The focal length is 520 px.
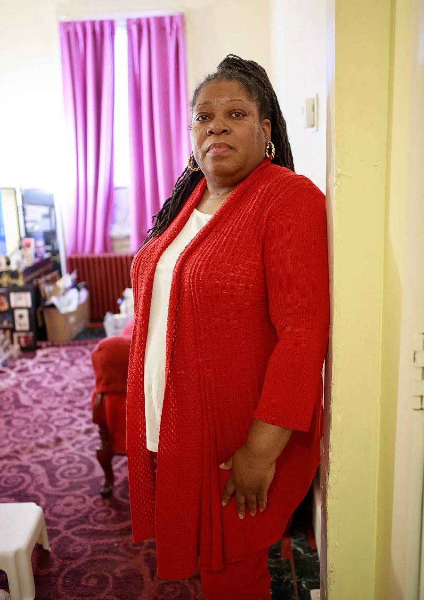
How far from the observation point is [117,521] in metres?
1.98

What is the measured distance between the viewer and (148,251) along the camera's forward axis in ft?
3.68

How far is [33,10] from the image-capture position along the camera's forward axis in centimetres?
455

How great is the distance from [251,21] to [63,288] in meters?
2.76

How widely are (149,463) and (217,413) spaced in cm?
26

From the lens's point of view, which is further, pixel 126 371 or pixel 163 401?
pixel 126 371

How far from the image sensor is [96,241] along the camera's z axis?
4777 millimetres

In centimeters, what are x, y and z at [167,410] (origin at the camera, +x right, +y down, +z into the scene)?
(-9, 22, 103)

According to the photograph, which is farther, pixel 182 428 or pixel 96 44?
pixel 96 44

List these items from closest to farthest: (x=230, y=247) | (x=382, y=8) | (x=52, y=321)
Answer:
(x=382, y=8) < (x=230, y=247) < (x=52, y=321)

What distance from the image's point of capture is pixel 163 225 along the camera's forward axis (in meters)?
1.19

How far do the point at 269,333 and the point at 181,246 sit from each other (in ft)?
0.84

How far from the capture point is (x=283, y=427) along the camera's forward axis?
909 millimetres

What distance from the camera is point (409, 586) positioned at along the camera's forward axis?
85cm

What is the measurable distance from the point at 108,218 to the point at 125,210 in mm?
212

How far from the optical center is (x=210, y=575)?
42.6 inches

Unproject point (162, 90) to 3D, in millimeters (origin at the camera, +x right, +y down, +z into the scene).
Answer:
(-432, -1842, 4555)

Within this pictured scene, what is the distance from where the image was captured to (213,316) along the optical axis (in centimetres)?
95

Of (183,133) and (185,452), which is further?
(183,133)

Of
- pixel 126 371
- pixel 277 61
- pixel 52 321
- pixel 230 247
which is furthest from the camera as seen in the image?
pixel 52 321

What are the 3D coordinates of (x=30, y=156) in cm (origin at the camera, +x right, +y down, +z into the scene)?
(-166, -131, 475)

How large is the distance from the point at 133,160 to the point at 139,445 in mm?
3868

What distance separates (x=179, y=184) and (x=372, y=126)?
0.57 meters
